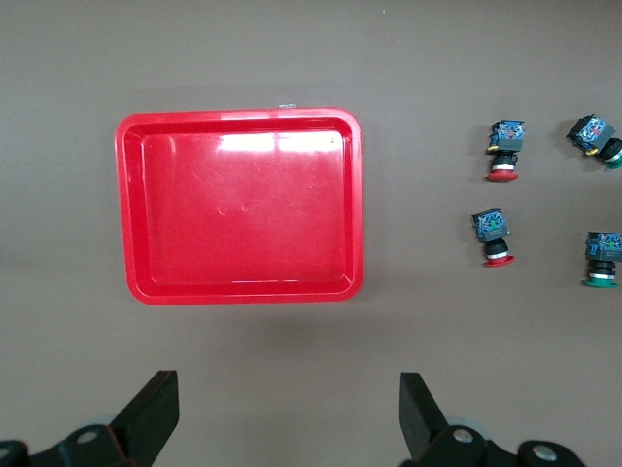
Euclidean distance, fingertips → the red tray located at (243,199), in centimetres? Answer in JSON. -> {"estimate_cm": 40.4}
